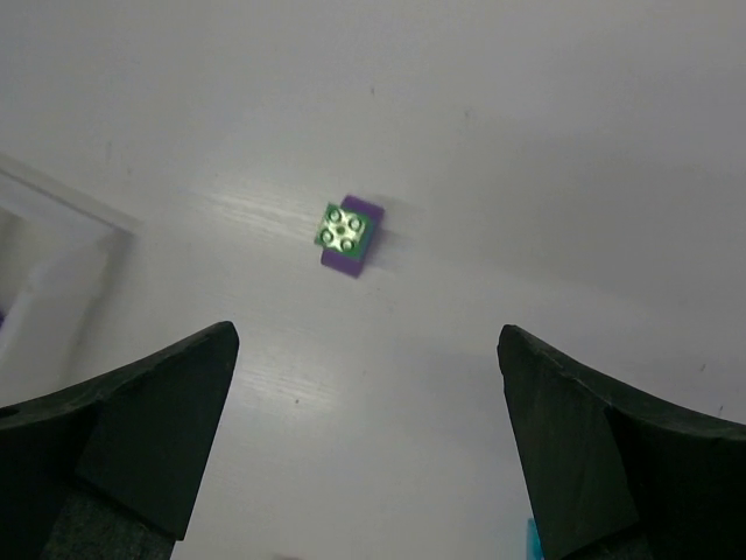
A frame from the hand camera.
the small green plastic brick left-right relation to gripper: left
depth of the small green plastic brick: 32.9 cm
